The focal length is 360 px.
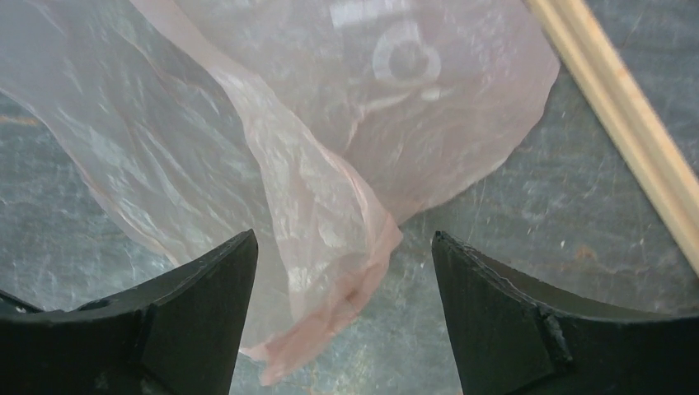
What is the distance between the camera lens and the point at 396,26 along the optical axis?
34.2cm

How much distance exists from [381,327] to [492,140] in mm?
208

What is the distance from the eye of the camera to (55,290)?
1.150 ft

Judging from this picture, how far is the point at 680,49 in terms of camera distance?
1.119 ft

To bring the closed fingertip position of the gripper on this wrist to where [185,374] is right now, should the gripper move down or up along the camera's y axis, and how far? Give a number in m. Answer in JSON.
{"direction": "down", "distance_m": 0.025}

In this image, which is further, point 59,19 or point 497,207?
point 59,19

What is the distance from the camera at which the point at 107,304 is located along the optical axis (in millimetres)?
77

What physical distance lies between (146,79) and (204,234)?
0.560ft

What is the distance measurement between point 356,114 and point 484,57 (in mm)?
135

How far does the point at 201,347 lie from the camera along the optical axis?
0.306 ft

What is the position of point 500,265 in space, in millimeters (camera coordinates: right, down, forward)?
(45, 20, 104)

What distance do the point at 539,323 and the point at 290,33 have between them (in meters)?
0.353

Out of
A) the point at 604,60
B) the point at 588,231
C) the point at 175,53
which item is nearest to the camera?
the point at 604,60

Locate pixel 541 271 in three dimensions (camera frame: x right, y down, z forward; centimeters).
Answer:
(18.2, 6.9, 33.3)

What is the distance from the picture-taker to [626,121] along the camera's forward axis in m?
0.314

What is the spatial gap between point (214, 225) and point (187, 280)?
0.272 m

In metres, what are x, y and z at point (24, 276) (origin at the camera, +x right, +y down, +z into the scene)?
(-0.323, 0.078, 0.352)

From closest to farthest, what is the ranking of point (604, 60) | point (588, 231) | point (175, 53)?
point (604, 60) < point (588, 231) < point (175, 53)

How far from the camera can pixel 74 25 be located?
369mm

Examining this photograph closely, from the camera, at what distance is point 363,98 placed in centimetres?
34.0

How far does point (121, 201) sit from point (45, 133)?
109mm

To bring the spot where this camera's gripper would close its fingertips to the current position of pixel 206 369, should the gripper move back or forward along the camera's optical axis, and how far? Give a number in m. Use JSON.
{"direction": "back", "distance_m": 0.053}

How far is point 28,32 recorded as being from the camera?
1.214 ft

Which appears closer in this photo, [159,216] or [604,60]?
[604,60]

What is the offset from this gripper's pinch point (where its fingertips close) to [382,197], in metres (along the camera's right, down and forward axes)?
(0.034, -0.018, 0.188)

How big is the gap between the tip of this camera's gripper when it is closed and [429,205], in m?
0.207

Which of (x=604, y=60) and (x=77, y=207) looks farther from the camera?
(x=77, y=207)
